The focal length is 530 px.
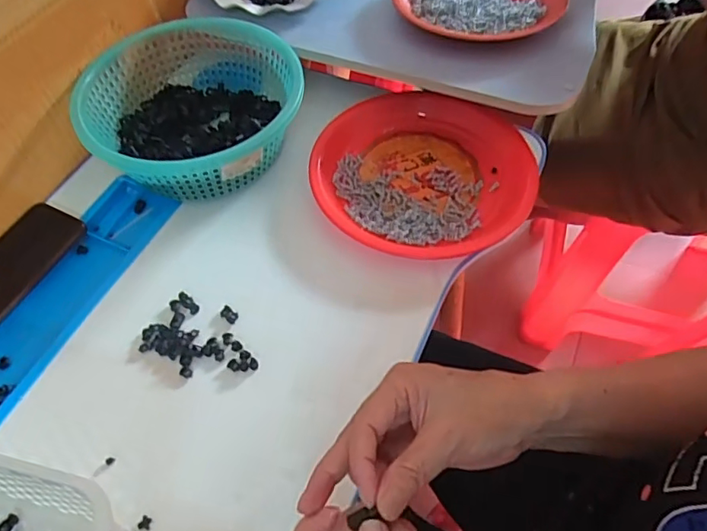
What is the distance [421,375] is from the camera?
13.01 inches

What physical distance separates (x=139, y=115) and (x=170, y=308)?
0.887ft

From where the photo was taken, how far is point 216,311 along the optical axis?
0.501 m

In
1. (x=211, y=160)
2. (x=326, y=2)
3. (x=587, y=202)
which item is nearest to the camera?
(x=211, y=160)

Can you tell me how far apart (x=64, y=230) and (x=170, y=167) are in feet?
0.565

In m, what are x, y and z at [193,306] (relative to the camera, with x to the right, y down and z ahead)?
(-0.153, 0.039, 0.502)

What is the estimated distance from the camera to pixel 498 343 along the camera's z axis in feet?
4.445

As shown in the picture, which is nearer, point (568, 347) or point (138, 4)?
point (138, 4)

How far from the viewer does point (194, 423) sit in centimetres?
44.8

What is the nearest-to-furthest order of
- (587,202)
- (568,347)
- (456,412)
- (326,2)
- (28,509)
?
(456,412), (28,509), (326,2), (587,202), (568,347)

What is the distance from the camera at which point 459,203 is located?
22.17 inches

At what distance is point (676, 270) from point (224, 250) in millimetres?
1238

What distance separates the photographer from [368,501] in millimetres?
296

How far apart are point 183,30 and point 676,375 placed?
0.610 meters

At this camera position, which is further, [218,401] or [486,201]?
[486,201]

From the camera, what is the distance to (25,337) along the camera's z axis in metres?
0.513

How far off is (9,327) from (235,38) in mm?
414

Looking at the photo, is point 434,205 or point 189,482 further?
point 434,205

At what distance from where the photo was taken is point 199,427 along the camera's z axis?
0.447m

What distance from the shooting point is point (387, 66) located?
586 millimetres

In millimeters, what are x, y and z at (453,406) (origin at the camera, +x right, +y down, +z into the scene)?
(57, 81, 320)

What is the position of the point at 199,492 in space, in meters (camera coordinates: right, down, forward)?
(-0.121, 0.177, 0.421)

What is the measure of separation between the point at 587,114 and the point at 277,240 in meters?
0.536
